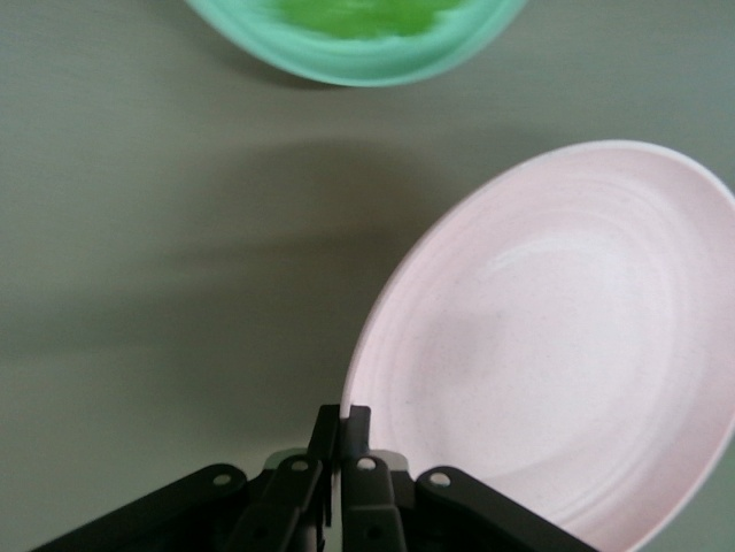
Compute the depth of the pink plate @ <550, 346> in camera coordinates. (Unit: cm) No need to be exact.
20 cm
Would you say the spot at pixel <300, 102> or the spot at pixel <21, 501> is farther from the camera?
the spot at pixel <21, 501>
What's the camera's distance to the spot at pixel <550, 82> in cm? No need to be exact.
27 cm
